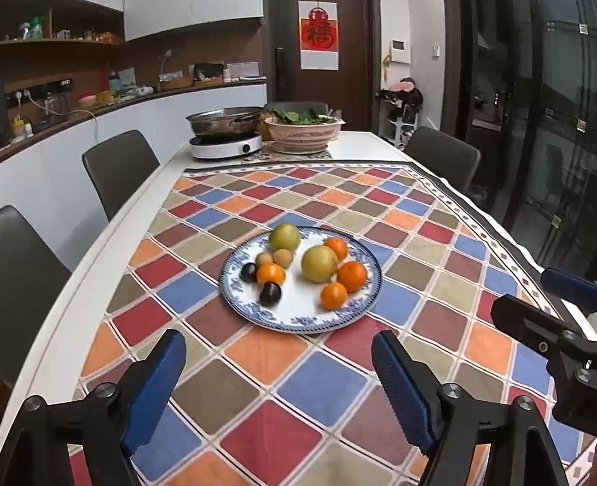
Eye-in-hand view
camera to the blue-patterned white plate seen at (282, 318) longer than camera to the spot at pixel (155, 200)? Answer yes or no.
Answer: no
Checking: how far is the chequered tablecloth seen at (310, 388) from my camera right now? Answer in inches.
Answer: about 10.0 in
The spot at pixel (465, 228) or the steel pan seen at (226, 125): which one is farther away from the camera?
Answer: the steel pan seen at (226, 125)
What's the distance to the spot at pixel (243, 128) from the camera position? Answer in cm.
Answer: about 83.7 cm
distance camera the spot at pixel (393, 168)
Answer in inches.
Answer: about 32.3 in
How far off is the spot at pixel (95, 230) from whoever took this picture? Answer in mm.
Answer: about 1115 mm
